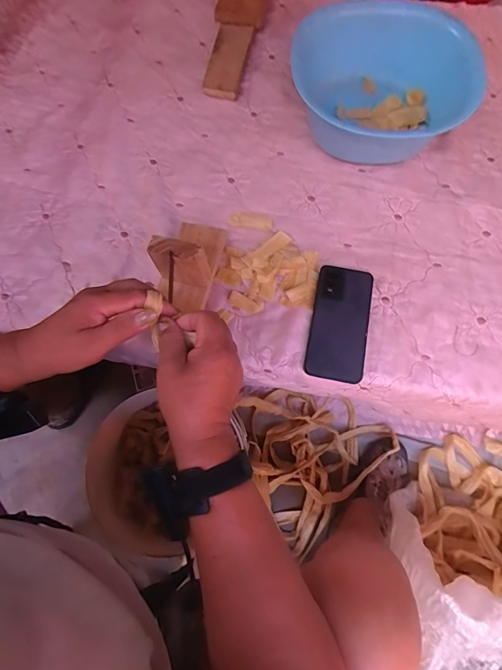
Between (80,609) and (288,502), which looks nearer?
(80,609)

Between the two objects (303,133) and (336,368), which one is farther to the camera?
(303,133)

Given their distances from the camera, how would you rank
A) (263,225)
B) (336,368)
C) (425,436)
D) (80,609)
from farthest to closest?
1. (425,436)
2. (263,225)
3. (336,368)
4. (80,609)

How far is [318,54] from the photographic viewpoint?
565mm

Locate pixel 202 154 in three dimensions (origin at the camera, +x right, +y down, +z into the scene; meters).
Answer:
(-0.083, -0.307, 0.623)

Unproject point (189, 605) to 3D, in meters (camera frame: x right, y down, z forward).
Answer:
(-0.078, 0.345, 0.465)

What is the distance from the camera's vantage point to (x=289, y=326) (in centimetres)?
50.9

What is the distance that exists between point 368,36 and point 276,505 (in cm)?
88.0

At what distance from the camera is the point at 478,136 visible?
0.604 metres

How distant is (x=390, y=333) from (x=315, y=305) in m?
0.110

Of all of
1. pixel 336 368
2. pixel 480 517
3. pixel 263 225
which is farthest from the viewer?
pixel 480 517

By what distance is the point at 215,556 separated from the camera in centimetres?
28.5

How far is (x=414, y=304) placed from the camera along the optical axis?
52.0 centimetres

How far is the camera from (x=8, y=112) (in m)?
0.724

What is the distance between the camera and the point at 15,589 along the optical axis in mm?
259

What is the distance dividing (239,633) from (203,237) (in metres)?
0.452

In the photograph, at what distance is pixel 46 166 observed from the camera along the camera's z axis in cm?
65.1

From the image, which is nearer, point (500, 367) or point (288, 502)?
point (500, 367)

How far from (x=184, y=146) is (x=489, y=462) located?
35.21 inches

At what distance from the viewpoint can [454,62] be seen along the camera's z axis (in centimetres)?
53.3

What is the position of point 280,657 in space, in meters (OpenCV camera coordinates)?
(0.020, 0.223, 0.253)

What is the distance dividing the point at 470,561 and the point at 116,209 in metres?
0.866

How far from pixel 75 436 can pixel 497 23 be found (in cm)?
122.1
